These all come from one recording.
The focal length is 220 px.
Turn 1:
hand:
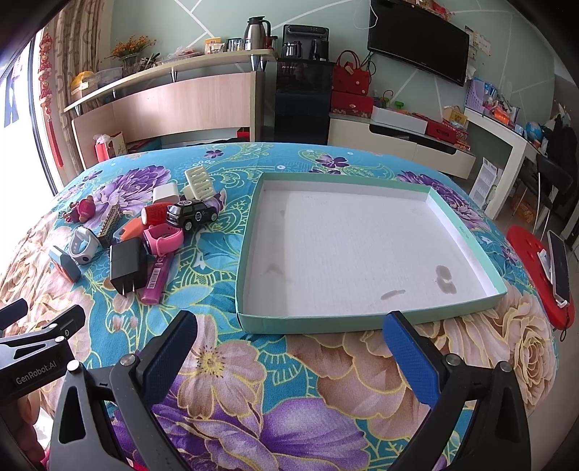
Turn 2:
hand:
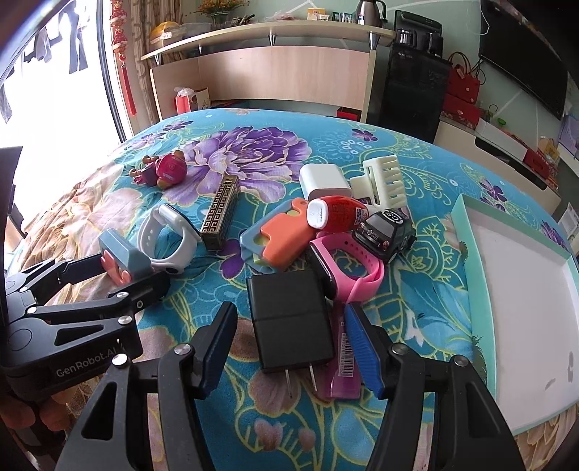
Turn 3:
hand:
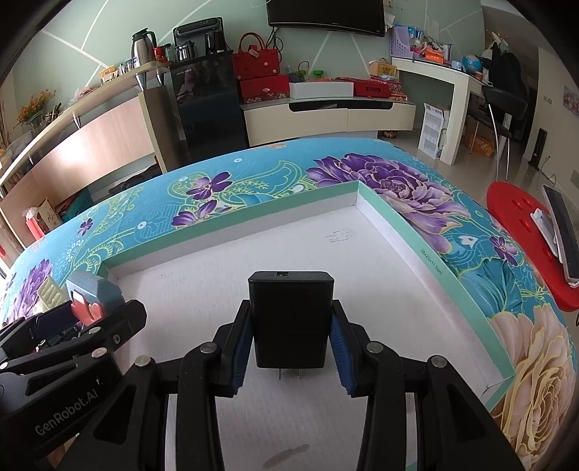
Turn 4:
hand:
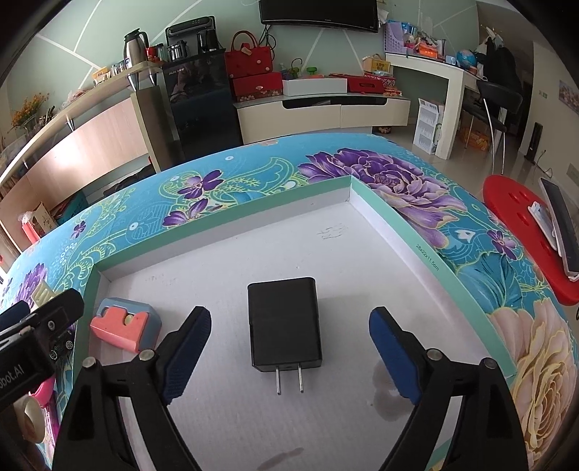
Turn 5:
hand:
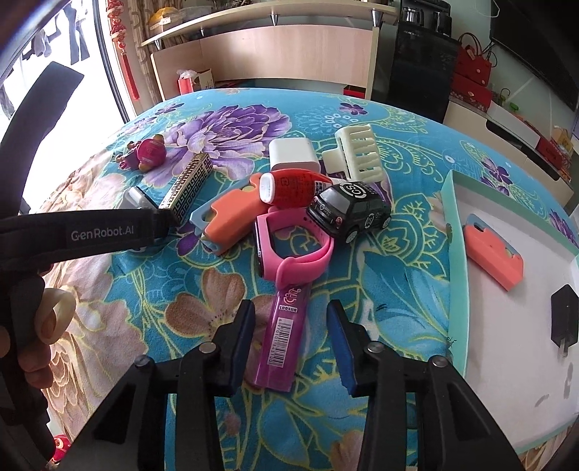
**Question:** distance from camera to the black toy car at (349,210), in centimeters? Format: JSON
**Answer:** {"value_cm": 12.3}

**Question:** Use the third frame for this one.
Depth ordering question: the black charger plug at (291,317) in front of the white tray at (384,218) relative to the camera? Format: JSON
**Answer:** {"value": true}

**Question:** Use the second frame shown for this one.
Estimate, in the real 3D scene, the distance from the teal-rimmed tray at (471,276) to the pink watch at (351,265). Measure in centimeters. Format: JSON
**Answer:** {"value_cm": 10.9}

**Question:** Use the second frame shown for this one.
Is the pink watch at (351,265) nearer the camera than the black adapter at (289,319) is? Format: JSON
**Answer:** {"value": false}

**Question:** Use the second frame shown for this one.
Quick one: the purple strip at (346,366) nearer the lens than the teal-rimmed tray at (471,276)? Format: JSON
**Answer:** {"value": true}

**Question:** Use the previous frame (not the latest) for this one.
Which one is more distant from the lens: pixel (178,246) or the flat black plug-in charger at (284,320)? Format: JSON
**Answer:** {"value": "pixel (178,246)"}

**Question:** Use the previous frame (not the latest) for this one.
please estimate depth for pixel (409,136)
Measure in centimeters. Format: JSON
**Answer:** {"value_cm": 151.7}

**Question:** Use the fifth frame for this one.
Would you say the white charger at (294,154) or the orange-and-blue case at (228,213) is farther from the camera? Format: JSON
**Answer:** {"value": "white charger"}

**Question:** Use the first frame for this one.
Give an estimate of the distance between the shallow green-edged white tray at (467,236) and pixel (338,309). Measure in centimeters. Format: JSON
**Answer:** {"value_cm": 22.5}

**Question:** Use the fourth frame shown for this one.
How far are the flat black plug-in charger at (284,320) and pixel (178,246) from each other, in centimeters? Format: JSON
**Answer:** {"value_cm": 13.7}

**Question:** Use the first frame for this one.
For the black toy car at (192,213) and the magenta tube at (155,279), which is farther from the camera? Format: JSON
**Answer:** {"value": "black toy car"}

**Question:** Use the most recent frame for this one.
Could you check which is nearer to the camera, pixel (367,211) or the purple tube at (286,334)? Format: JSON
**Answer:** {"value": "purple tube at (286,334)"}

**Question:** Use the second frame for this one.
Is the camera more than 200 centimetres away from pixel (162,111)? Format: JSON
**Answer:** {"value": false}

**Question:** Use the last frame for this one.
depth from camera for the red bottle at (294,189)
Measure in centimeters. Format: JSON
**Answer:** {"value_cm": 14.5}

